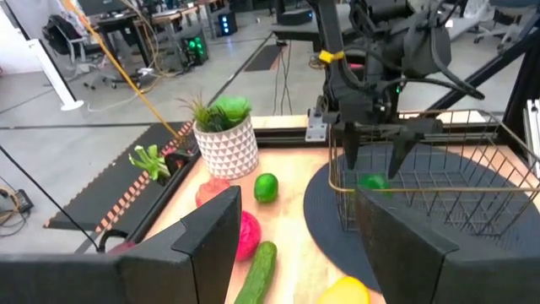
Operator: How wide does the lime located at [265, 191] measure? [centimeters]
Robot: 5 centimeters.
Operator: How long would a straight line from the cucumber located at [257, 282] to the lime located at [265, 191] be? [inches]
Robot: 7 inches.
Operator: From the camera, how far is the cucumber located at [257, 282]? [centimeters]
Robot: 38 centimeters.
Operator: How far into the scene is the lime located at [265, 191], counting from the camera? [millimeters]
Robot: 529 millimeters.
